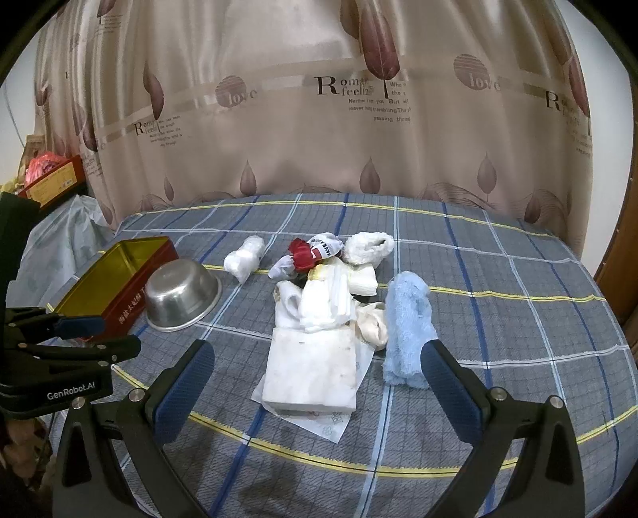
Input: I'd like to know the width of the separate white roll. In cm, please. Reply in plain English.
Output: For the separate white roll, the width is 3.9cm.
Input: whats closer to the camera the separate white roll or the beige curtain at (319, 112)
Reply in plain English.
Output: Of the separate white roll and the beige curtain, nearest the camera position is the separate white roll.
Input: I'm trying to figure out if the blue towel or the upturned steel bowl is closer to the camera. Which? Reply in plain English.
Output: Checking the blue towel against the upturned steel bowl, the one with less depth is the blue towel.
Input: camera to the white sponge block distance pls
In cm, please. Reply in plain English.
Output: The depth of the white sponge block is 17.8cm.
